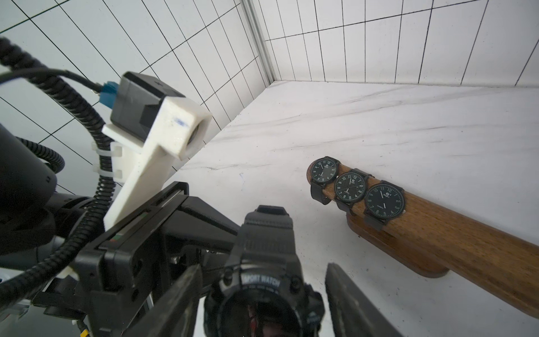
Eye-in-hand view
Query: Which way across the photo must the black watch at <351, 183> be dragged so that it reaches the wooden stand at <433, 239>? Answer right or left. Return JSON.
Result: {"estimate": "right"}
Query: Based on the image, is the black watch more than 6 cm across? Return JSON.
Result: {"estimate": false}
Query: Image-space vertical direction needed to move the black watch onto the wooden stand at <433, 239>: up or down? Return JSON.
Result: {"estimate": "down"}
